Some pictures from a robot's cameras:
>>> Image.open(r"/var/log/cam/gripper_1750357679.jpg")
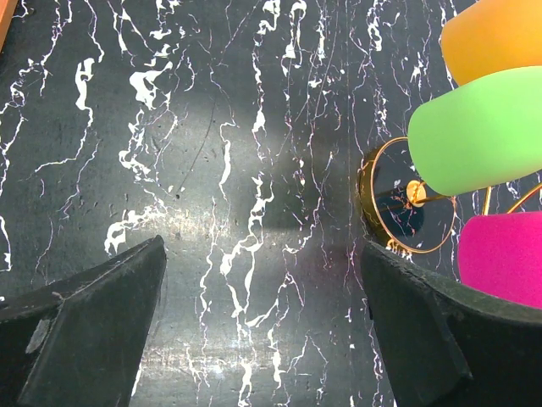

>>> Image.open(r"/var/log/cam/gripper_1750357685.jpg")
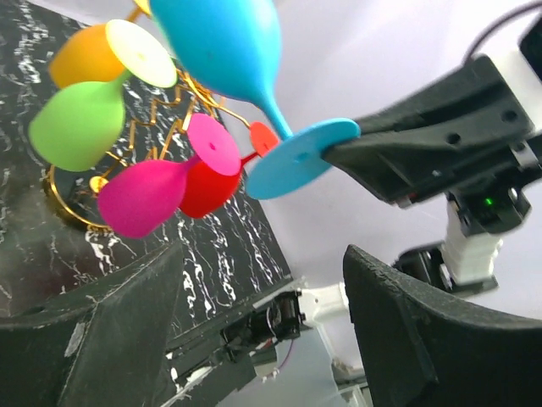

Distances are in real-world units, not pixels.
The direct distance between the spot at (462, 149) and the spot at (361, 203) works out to 66.9cm.
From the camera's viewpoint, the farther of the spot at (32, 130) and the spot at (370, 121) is the spot at (32, 130).
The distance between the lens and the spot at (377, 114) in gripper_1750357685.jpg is 20.9cm.
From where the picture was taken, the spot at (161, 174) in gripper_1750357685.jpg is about 37.7cm away.
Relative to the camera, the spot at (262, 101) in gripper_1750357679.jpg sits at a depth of 38.1cm.
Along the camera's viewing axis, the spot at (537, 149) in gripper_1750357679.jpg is 20.6cm out.
